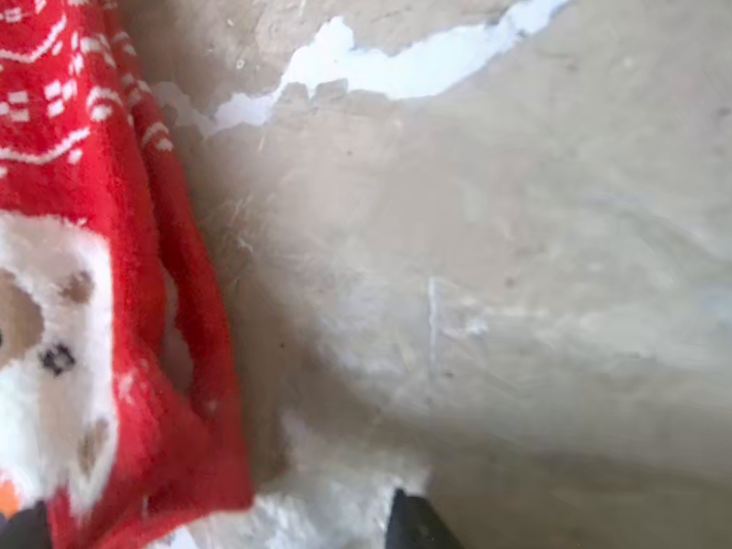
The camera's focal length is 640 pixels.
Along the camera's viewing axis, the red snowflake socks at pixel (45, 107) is 12.3 centimeters out.
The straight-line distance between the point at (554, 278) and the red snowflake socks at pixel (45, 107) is 10.2 centimeters.
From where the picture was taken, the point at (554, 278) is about 9.9 centimeters away.
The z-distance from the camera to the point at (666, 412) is 9.3 centimeters.
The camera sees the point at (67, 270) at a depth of 10.6 centimeters.
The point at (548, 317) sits 9.9 centimeters from the camera.
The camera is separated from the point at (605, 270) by 9.6 centimeters.
